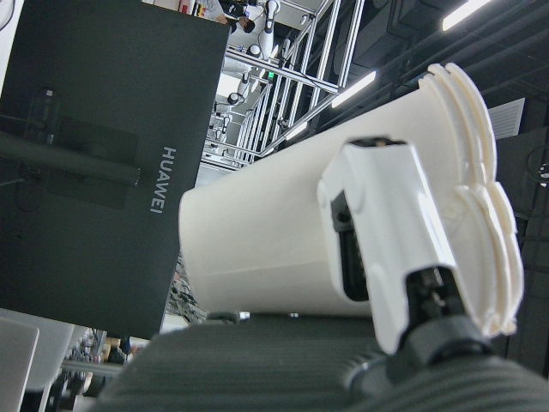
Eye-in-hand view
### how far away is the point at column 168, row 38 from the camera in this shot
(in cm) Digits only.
62.1

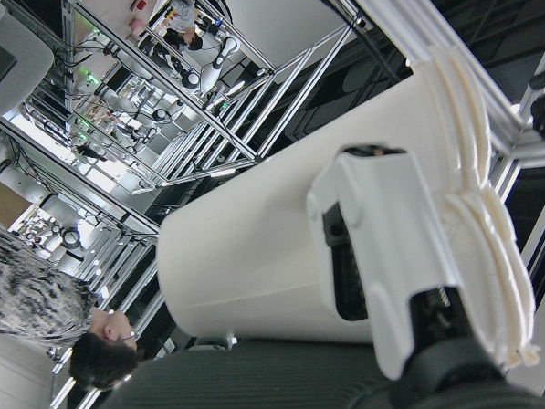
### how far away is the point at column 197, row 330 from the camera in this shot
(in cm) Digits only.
17.1

